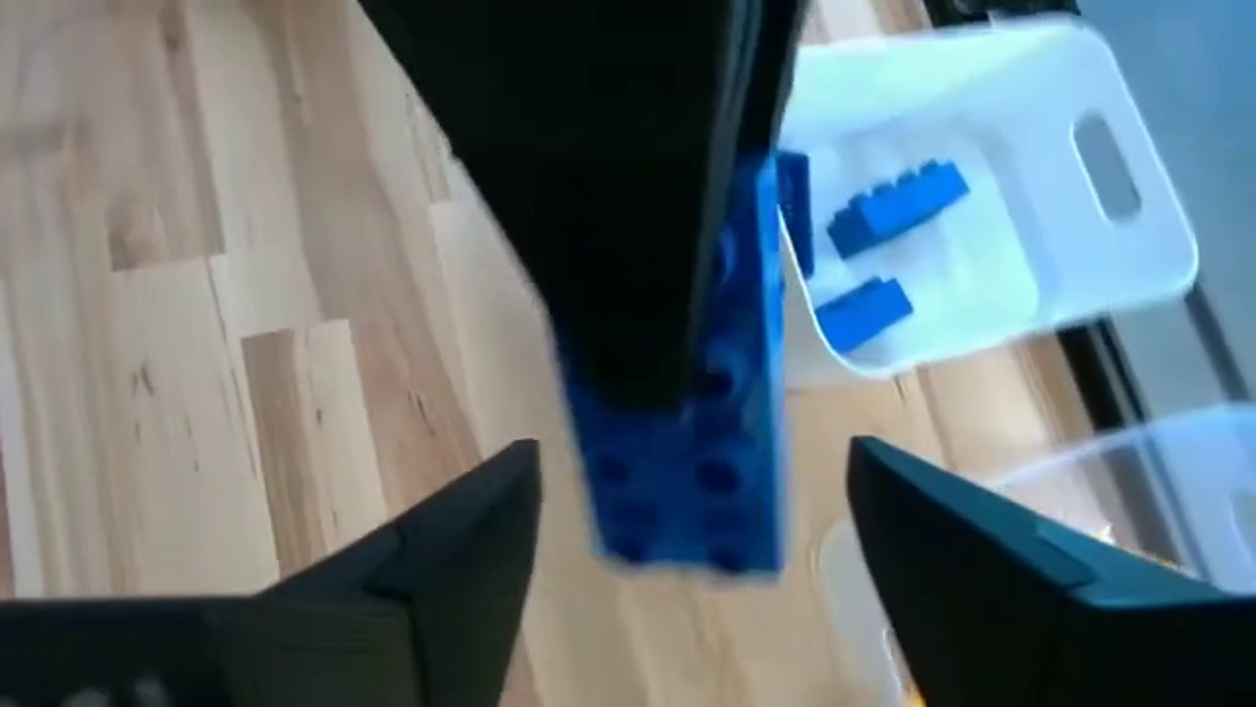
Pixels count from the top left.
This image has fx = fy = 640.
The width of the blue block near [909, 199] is 26 millimeters.
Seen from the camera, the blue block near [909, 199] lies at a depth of 328 millimeters.
